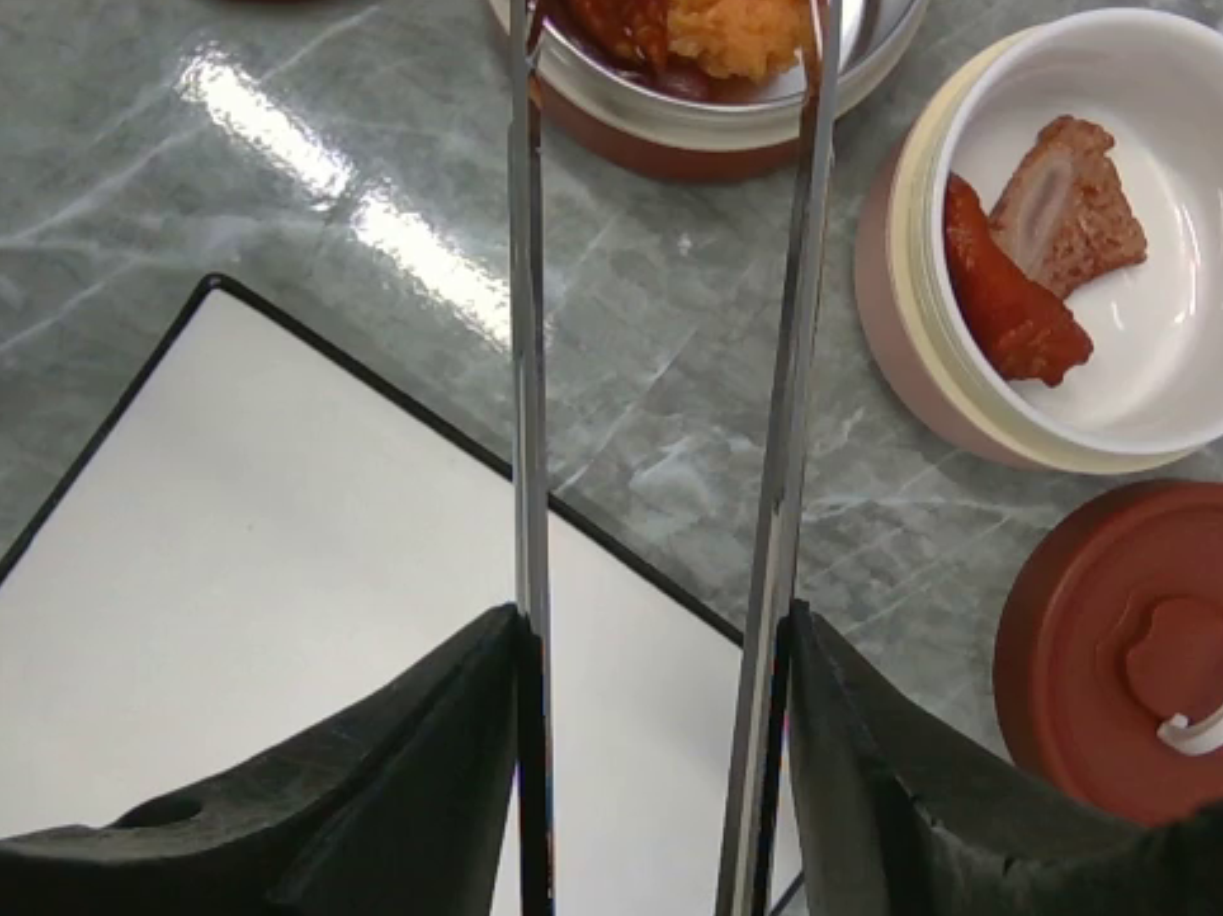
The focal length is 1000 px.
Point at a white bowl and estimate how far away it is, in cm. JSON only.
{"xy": [1206, 328], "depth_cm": 28.2}
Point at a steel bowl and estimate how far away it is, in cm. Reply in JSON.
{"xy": [635, 125], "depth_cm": 23.6}
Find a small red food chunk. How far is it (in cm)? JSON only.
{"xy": [1018, 320], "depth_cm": 24.4}
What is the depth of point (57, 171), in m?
0.257
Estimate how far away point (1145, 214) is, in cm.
28.4
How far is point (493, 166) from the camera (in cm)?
27.4
